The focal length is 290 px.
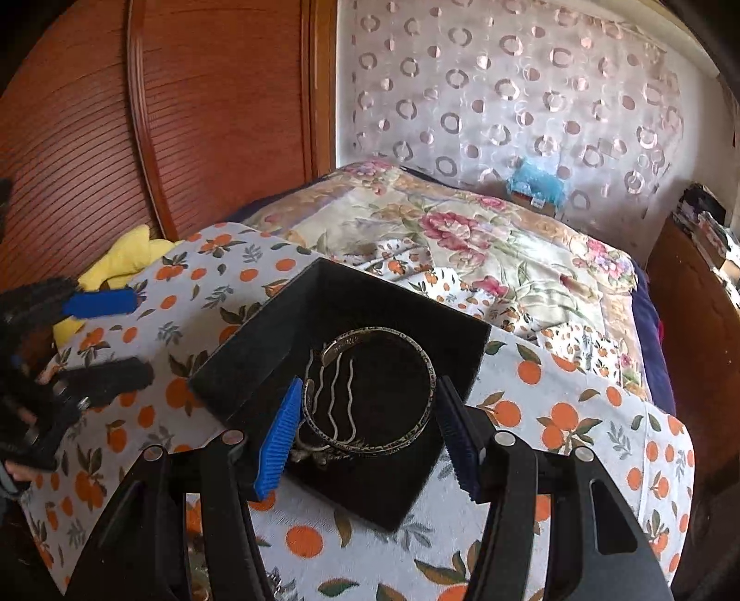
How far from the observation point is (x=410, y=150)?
176.3 cm

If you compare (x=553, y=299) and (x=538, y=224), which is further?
(x=538, y=224)

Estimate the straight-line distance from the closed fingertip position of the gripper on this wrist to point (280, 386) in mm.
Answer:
87

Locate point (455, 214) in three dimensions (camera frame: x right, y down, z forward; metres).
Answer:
(0.331, -0.368, 1.005)

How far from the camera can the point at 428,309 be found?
0.17 meters

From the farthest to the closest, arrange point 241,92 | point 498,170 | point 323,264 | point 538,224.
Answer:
1. point 498,170
2. point 538,224
3. point 241,92
4. point 323,264

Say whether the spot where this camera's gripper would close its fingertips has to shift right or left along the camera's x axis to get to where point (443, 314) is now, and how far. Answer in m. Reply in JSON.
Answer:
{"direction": "right", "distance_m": 0.044}

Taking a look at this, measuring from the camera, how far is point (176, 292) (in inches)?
10.13

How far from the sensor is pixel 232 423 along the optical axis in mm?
166

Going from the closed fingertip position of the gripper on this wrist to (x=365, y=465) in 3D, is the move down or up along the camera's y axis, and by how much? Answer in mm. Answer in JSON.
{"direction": "down", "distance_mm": 53}

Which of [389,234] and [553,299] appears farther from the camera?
[389,234]

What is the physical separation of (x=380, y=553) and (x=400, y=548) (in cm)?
1.1

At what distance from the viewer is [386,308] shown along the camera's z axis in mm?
188

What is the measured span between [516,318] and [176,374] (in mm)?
617

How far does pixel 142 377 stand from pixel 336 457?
0.12 meters

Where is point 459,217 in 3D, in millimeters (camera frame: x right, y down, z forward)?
(339, -350, 988)

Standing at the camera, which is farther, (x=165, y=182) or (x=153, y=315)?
(x=165, y=182)

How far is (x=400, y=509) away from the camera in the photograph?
0.10 m

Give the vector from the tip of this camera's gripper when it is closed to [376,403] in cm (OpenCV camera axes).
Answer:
(0.4, 2.1, 4.3)

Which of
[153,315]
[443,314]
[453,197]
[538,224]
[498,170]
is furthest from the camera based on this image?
[498,170]

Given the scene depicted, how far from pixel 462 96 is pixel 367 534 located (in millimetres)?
1988

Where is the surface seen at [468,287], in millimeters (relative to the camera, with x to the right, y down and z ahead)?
(252, -62, 689)

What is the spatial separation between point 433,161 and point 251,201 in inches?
52.47

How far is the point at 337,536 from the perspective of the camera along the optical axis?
0.12 m

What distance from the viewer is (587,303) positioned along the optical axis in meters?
0.68

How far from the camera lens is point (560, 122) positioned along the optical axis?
1.12 meters

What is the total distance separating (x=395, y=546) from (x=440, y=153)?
2.02 m
